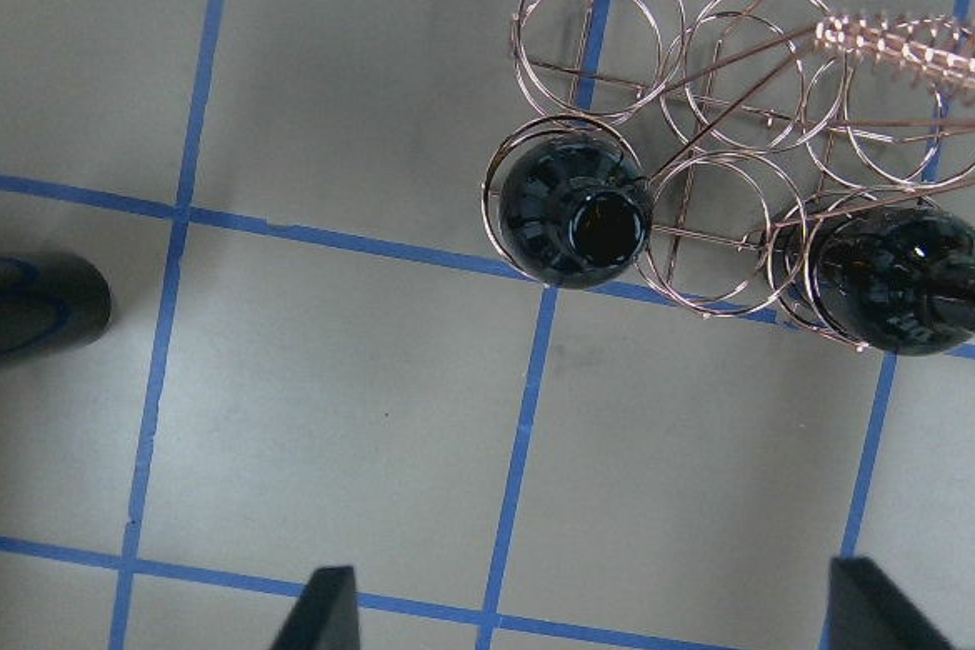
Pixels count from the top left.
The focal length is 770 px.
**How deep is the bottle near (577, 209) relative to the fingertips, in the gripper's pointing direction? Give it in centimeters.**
Around 10.4 cm forward.

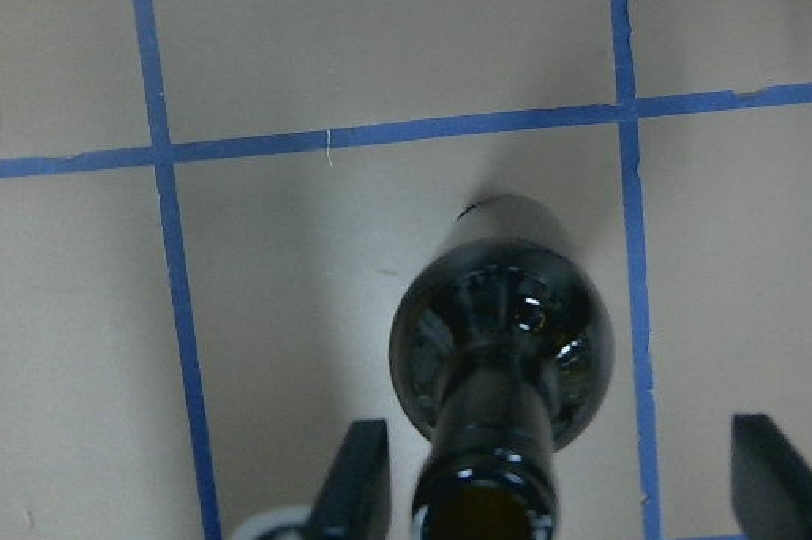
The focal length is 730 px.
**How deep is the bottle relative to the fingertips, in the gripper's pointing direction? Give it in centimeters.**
Around 4.4 cm forward.

